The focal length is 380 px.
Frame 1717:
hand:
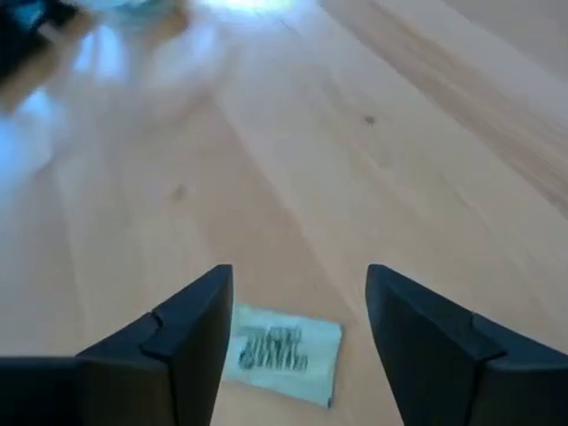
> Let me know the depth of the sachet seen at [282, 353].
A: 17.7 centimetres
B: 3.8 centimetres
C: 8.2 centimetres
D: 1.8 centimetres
A
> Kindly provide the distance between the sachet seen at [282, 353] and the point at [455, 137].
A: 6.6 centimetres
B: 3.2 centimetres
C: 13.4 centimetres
C
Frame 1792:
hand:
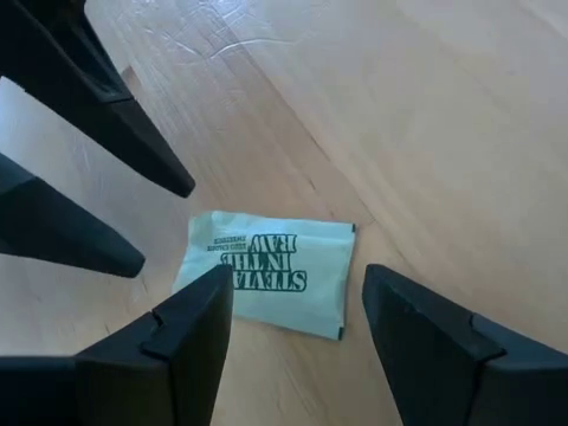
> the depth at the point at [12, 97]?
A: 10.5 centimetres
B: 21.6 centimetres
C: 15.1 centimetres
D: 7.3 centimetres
B
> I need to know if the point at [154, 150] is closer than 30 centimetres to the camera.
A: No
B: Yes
B
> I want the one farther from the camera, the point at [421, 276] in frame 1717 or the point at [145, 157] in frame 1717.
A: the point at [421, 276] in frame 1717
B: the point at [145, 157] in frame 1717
B
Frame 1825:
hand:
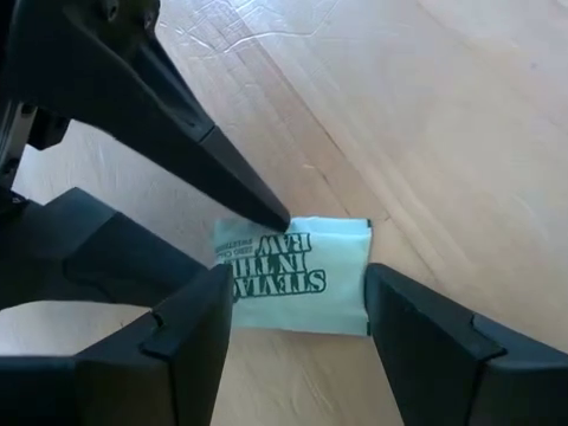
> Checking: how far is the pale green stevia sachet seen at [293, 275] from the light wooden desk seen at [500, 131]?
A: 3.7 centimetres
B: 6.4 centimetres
B
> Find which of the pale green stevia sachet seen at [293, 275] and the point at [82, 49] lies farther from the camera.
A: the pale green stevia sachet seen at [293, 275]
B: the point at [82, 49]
A
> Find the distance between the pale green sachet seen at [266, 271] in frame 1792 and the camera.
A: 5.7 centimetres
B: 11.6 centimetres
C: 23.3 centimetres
B
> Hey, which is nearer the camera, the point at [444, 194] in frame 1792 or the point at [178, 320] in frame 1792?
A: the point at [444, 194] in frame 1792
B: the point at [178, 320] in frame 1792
B
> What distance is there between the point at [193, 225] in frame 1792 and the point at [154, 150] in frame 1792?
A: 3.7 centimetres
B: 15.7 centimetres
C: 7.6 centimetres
A
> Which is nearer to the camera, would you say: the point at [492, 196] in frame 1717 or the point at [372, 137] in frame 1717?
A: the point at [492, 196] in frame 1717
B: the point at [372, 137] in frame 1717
A
